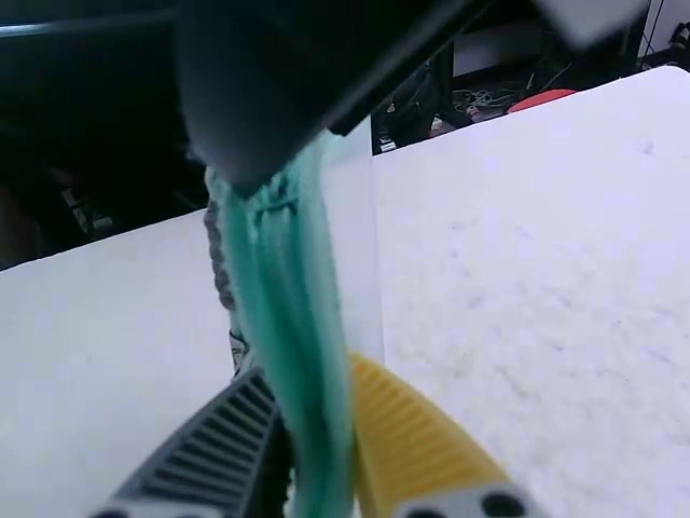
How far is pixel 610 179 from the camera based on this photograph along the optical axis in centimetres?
47.2

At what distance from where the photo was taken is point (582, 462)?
261 mm

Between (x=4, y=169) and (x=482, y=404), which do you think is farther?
(x=4, y=169)

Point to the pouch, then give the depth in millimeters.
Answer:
(291,325), 104 millimeters

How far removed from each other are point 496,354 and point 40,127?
0.63m

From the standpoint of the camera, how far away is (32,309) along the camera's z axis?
1.338 ft

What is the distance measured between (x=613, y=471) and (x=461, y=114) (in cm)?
209.4

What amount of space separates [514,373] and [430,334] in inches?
2.41

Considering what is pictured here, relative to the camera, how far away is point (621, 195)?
1.475 feet

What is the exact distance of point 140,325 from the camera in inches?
14.99

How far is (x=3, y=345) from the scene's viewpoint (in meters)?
0.38

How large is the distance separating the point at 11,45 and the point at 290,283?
1.761ft

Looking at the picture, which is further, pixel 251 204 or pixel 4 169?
pixel 4 169

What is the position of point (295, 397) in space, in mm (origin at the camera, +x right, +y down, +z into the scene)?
(-11, 30, 106)

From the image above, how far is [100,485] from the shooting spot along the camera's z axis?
11.02 inches

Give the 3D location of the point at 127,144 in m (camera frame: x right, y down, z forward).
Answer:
(-0.279, -0.148, 0.627)

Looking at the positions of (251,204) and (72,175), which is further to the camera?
(72,175)

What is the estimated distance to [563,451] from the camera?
0.27m
